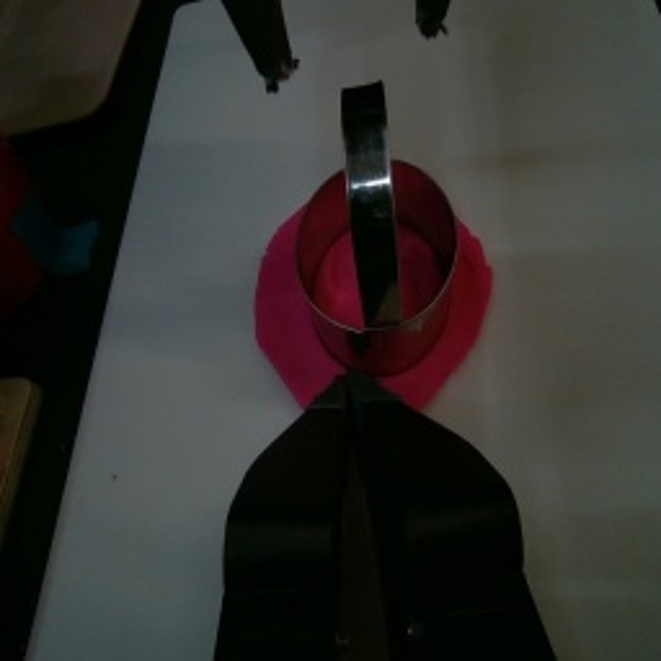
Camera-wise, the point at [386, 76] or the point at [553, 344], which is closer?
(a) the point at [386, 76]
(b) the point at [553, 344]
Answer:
(b)
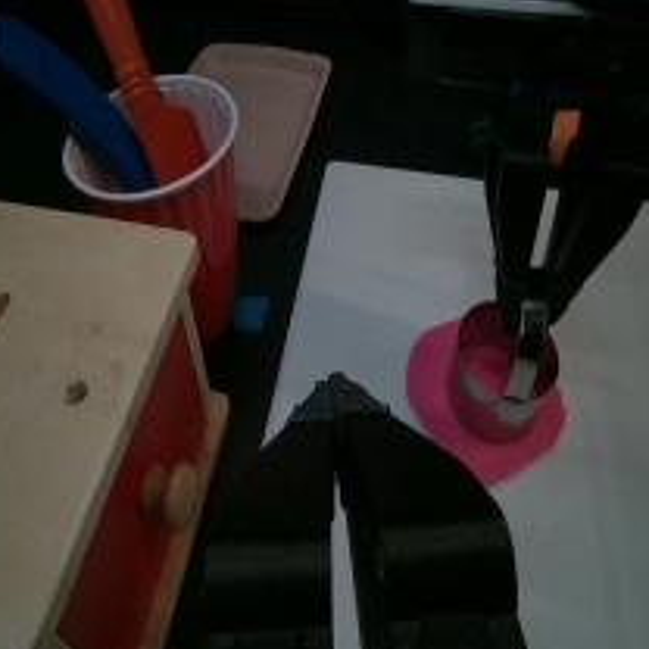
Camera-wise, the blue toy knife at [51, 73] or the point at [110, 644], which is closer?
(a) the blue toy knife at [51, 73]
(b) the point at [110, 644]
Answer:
(b)
